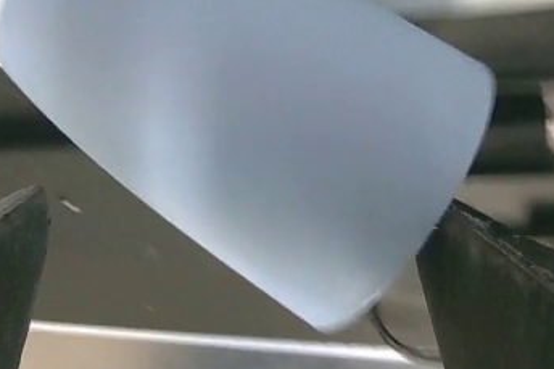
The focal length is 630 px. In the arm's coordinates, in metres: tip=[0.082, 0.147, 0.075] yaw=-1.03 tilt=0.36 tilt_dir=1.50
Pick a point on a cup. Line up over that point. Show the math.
Cup: at (227, 166)
Where the gripper would land: (229, 201)
Offset right in the picture ≈ 0.002 m
Offset up in the picture ≈ 0.020 m
Picture right, in the arm's axes = (cos(yaw), sin(yaw)) = (cos(-1.03), sin(-1.03)) = (0.515, -0.857)
Picture up, in the arm's axes = (-sin(yaw), cos(yaw)) = (0.857, 0.515)
Move = offset right · picture right + offset up · picture up = 0.002 · (0.515, -0.857) + 0.020 · (0.857, 0.515) = (0.018, 0.009) m
New position = tip + move = (0.082, 0.147) + (0.018, 0.009) = (0.100, 0.156) m
Length of the move = √(0.018² + 0.009²) = 0.02012 m
Lined up already (within 0.02 m)? 0.02012 ≥ 0.02, so no
